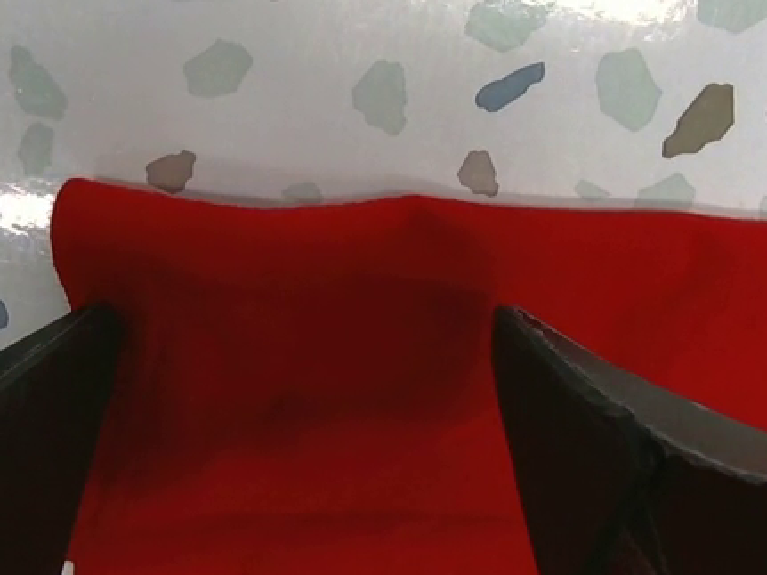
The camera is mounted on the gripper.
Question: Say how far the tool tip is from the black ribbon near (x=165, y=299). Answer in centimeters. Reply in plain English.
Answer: I can't spot any black ribbon.

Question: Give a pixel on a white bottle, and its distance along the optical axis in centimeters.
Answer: I can't see the white bottle here.

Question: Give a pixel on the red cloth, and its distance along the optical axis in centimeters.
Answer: (x=328, y=360), 15.9 cm

